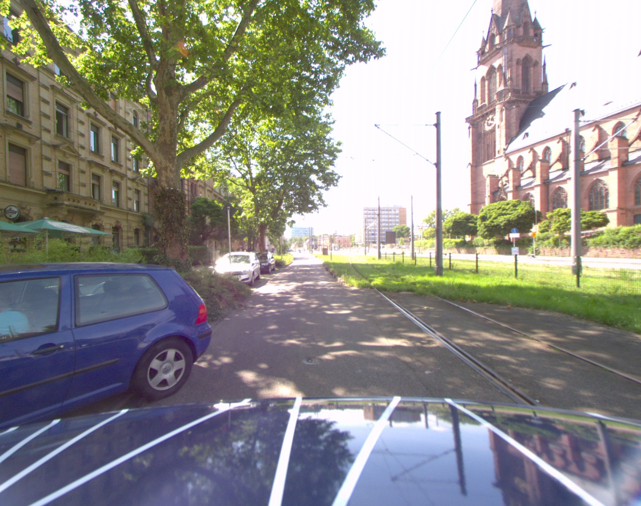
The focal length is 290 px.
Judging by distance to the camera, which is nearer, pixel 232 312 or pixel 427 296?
pixel 232 312

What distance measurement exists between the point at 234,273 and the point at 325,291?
3769mm

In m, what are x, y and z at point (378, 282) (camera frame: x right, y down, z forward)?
(2.46, 1.30, 12.97)

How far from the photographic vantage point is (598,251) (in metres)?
31.8

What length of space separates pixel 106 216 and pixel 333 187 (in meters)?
18.4

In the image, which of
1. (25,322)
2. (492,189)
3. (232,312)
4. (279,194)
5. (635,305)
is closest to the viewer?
(25,322)

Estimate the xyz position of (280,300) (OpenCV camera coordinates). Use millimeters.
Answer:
(-1342, 1560, 9452)

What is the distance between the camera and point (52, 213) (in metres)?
16.2

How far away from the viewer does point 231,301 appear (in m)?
7.71

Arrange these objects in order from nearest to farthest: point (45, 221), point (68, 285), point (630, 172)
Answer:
point (68, 285) → point (45, 221) → point (630, 172)

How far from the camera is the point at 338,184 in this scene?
26264 mm

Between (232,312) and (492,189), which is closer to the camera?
(232,312)

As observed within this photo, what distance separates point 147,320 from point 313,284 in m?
10.9

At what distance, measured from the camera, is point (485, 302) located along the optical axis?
7.88 m

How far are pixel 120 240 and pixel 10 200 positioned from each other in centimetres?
973

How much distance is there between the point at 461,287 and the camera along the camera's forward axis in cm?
1078

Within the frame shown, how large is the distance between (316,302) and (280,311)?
162 cm

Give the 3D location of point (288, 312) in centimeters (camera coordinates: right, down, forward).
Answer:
(-89, 159, 767)

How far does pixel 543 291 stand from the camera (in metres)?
10.1

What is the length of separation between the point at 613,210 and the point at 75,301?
189 feet

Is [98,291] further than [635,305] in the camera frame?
No

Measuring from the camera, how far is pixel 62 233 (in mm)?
14476

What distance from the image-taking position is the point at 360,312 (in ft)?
25.0
